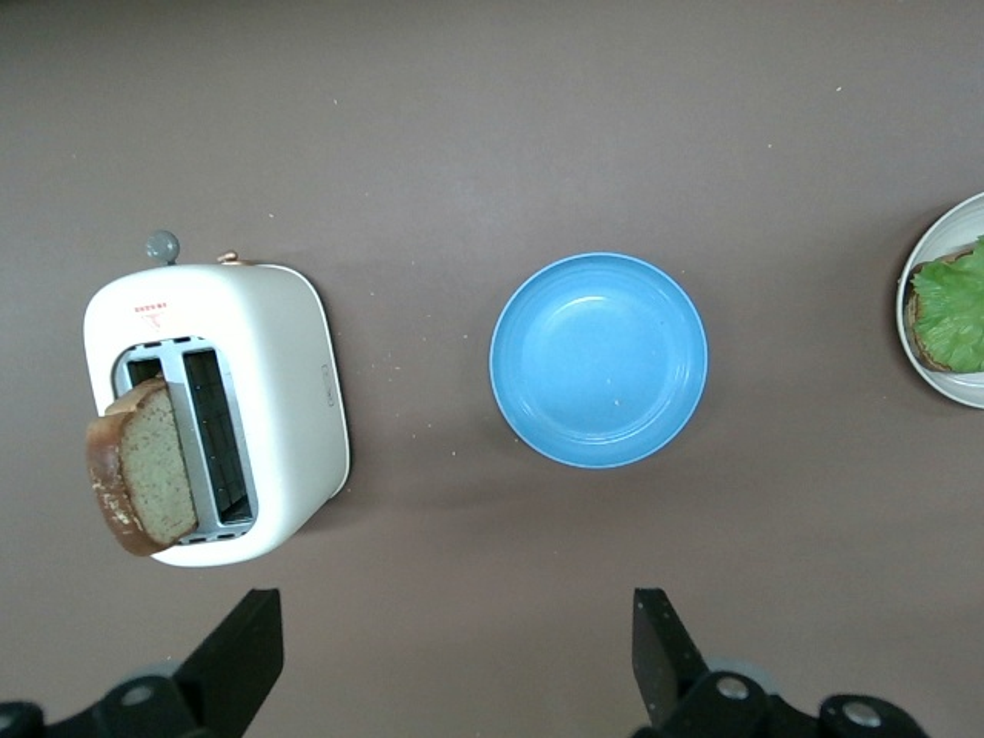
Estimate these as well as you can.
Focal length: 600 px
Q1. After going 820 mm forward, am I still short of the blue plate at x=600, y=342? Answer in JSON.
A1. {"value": false}

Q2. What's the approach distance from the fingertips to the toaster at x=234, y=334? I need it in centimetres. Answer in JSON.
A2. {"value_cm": 25.8}

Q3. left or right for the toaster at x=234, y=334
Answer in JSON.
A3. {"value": "left"}

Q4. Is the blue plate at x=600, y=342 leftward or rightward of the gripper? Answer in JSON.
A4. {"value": "right"}

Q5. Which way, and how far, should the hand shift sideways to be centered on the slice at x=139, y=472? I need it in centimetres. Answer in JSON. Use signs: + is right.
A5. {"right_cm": -21.9}

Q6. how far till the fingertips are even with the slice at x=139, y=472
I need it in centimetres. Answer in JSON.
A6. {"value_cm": 21.3}

